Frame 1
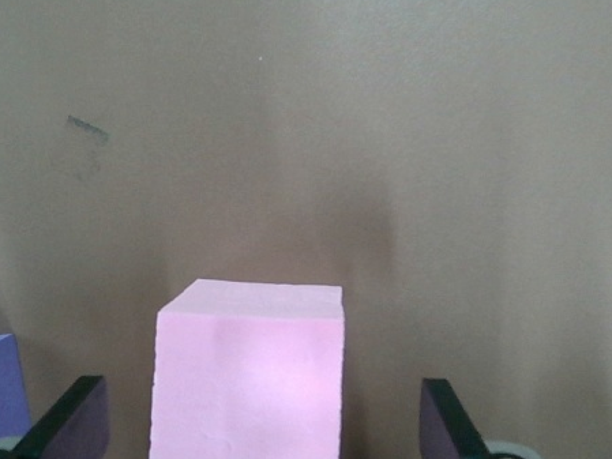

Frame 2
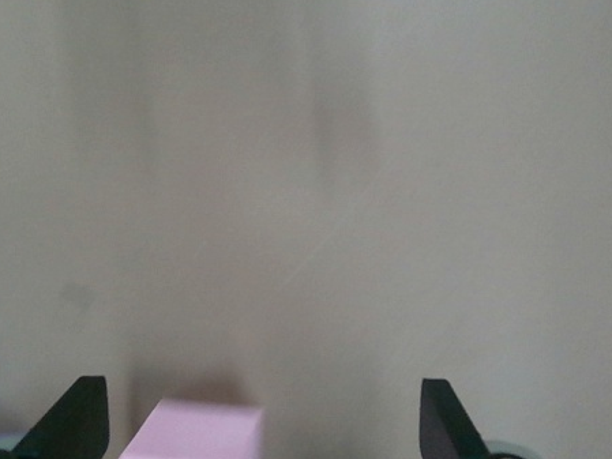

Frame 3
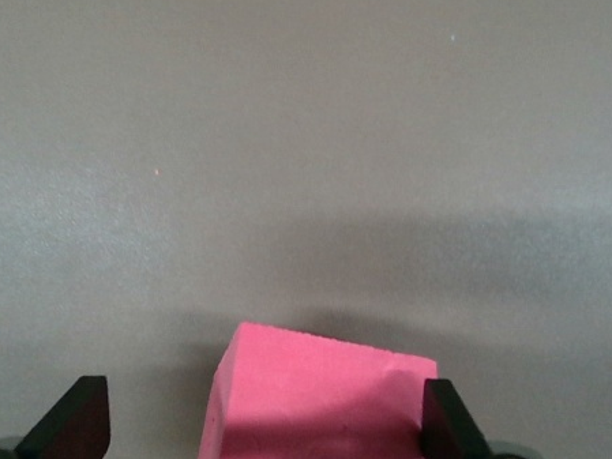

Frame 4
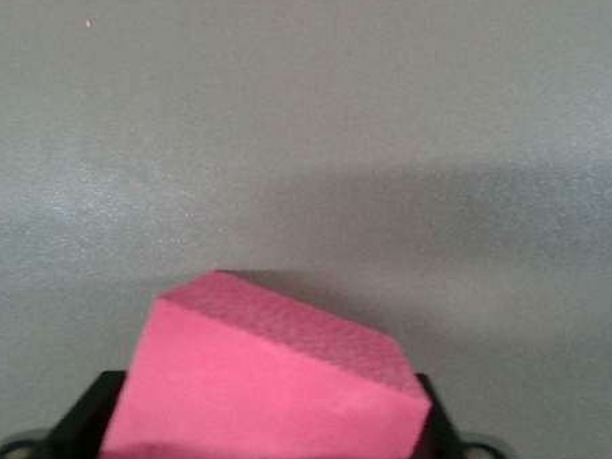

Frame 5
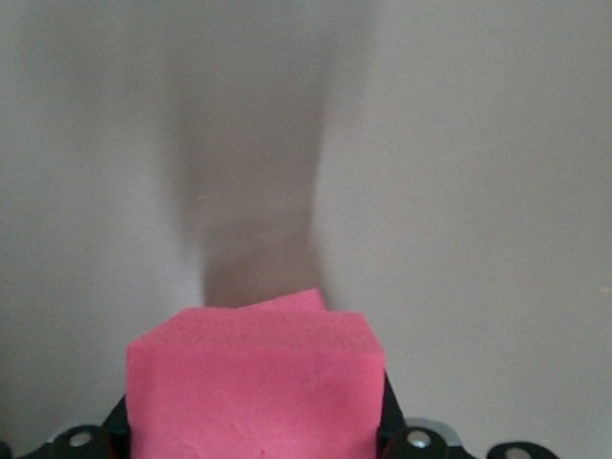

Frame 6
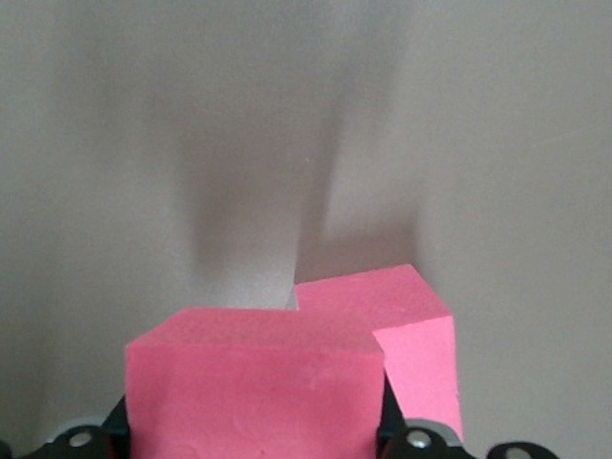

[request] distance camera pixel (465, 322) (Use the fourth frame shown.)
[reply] About 0.165 m.
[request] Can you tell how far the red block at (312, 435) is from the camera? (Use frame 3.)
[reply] Close to 0.146 m.
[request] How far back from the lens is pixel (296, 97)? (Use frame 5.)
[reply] The camera is 0.238 m from pixel (296, 97).
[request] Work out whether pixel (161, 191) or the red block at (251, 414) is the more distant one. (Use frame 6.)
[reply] The farther one is pixel (161, 191).
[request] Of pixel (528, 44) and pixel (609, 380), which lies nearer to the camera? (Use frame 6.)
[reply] Pixel (528, 44), it seems.
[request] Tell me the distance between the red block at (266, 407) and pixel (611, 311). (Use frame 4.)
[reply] I get 0.118 m.
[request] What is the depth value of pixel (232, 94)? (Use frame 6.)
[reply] 0.234 m from the camera.
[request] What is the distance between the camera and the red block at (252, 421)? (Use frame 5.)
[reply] Estimated at 0.117 m.
